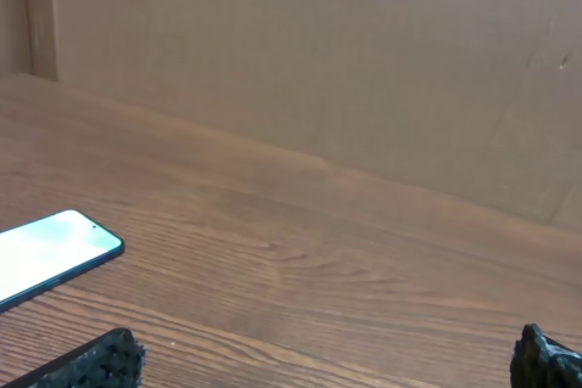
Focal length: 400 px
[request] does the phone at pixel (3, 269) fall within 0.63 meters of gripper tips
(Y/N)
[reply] Y
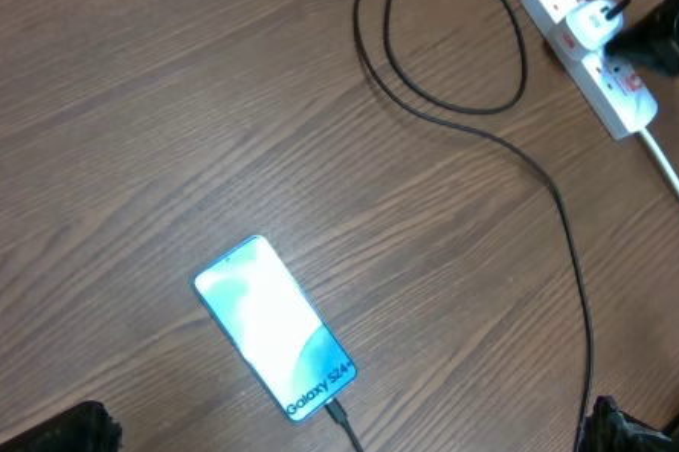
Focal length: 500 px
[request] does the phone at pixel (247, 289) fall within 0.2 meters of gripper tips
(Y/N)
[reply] N
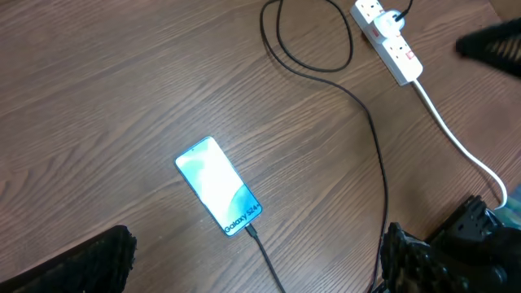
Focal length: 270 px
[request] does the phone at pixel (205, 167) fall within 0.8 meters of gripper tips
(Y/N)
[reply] Y
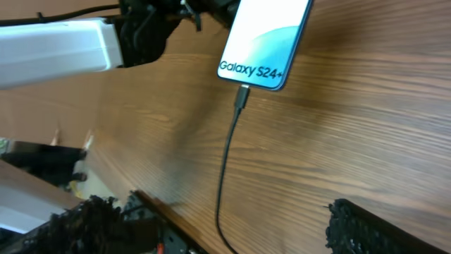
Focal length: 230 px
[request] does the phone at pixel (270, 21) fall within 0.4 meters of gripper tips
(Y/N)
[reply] Y
